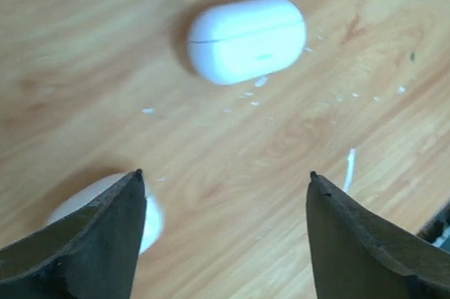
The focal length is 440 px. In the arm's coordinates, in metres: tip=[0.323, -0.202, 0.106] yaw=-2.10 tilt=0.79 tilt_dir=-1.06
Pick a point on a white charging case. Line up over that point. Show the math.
White charging case: at (248, 34)
Where the gripper would land: (145, 126)
Error right in the image ≈ 0.045 m
Error up in the image ≈ 0.048 m
Image right, in the arm's axes = (cos(yaw), sin(yaw)) = (cos(-2.10), sin(-2.10)) = (-0.505, -0.863)
Image up, in the arm's axes = (-sin(yaw), cos(yaw)) = (0.863, -0.505)
Move = error right × image right + error up × image up = 0.045 × (-0.505, -0.863) + 0.048 × (0.863, -0.505) = (0.019, -0.063) m
Goal = tip + move = (0.323, -0.202) + (0.019, -0.063) = (0.342, -0.265) m
Distance to move = √(0.019² + (-0.063)²) = 0.066 m
Lined up already (within 0.02 m)? 0.066 ≥ 0.02, so no
